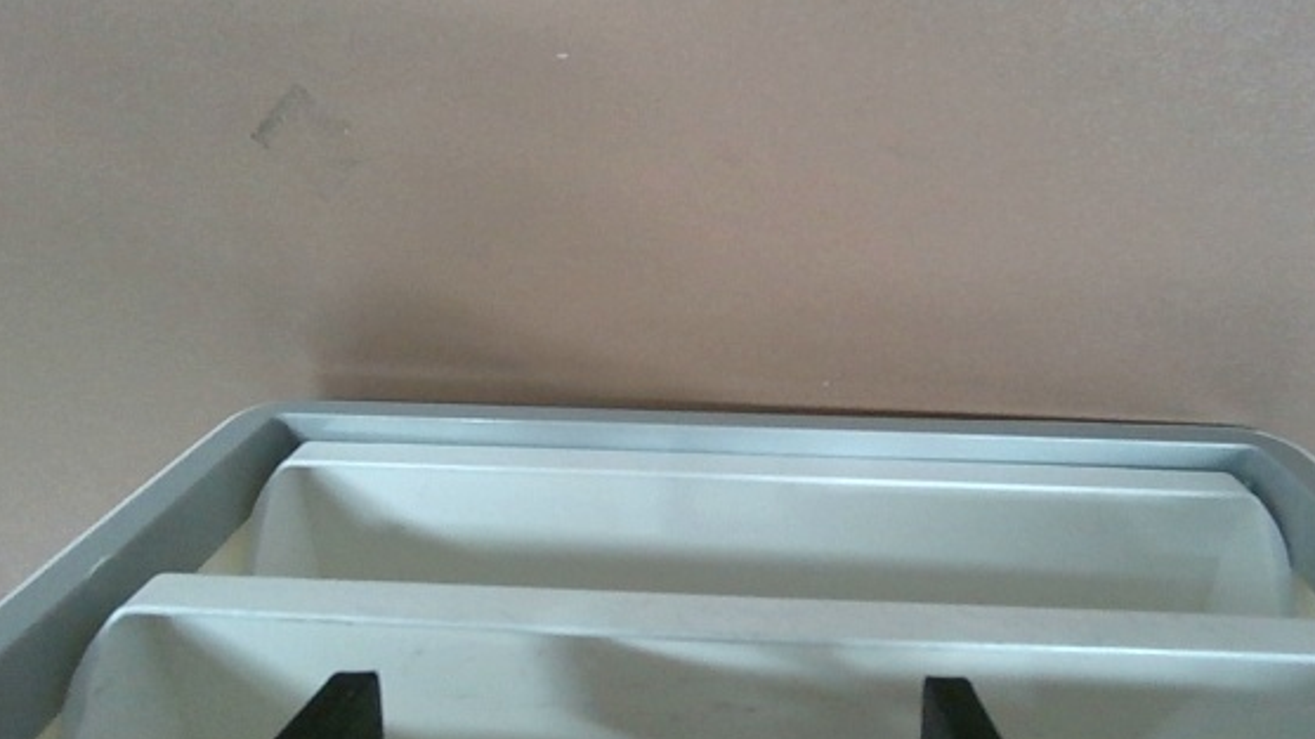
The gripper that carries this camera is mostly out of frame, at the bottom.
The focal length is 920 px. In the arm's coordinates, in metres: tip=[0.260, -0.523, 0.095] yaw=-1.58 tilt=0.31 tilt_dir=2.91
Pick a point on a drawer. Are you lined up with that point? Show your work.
Drawer: pixel (751, 716)
Going straight down, the gripper lands at: (661, 684)
Error right in the image ≈ 0.017 m
Error up in the image ≈ -0.008 m
Image right, in the arm's axes = (cos(yaw), sin(yaw)) = (cos(-1.58), sin(-1.58)) = (-0.009, -1.000)
Image up, in the arm's axes = (-sin(yaw), cos(yaw)) = (1.000, -0.009)
Move = error right × image right + error up × image up = 0.017 × (-0.009, -1.000) + (-0.008) × (1.000, -0.009) = (-0.008, -0.017) m
New position = tip + move = (0.260, -0.523) + (-0.008, -0.017) = (0.252, -0.540) m
Length of the move = √((-0.008)² + (-0.017)²) = 0.019 m
Lined up (within 0.02 m)? 0.019 < 0.02, so yes
